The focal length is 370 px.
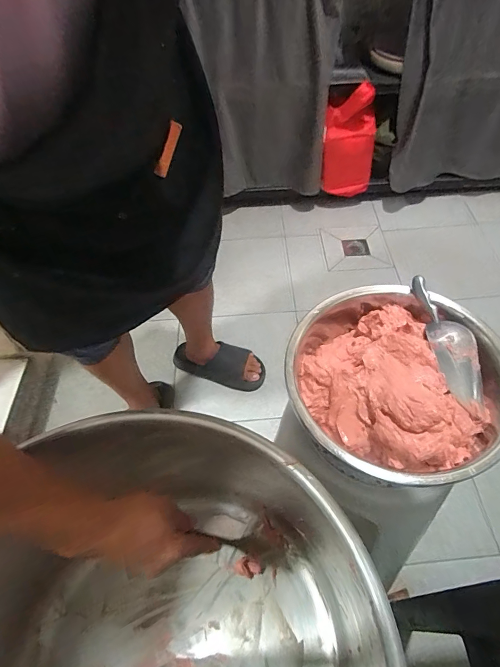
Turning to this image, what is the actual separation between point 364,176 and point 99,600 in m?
1.579

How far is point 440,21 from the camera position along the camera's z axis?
115.3 cm

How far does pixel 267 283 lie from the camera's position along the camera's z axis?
1382 millimetres

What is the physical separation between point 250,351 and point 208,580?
0.694 meters

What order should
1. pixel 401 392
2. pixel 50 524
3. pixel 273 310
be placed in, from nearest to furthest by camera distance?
pixel 50 524 → pixel 401 392 → pixel 273 310

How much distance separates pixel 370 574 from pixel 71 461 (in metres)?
0.316

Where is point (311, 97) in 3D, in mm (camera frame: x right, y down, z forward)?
(213, -784, 1314)

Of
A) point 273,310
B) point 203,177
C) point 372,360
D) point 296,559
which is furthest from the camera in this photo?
point 273,310

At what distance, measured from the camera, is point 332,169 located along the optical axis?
149.3cm

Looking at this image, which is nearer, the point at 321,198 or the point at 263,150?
the point at 263,150

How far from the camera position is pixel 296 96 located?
51.88 inches

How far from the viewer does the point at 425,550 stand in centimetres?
81.9

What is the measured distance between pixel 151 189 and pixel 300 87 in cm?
96.9

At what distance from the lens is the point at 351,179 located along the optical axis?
5.040 ft

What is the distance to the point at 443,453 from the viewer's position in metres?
0.402

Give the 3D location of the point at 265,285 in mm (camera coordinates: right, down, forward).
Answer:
(62, -168, 1376)

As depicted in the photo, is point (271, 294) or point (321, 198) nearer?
point (271, 294)

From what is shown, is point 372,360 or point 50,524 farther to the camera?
point 372,360

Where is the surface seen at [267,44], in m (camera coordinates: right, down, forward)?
(0.061, -0.889, 1.244)

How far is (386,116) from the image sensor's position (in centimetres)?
138.7

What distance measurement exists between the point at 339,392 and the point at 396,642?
0.271 metres

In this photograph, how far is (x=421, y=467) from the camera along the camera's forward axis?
428mm

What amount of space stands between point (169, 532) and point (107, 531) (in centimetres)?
6.3
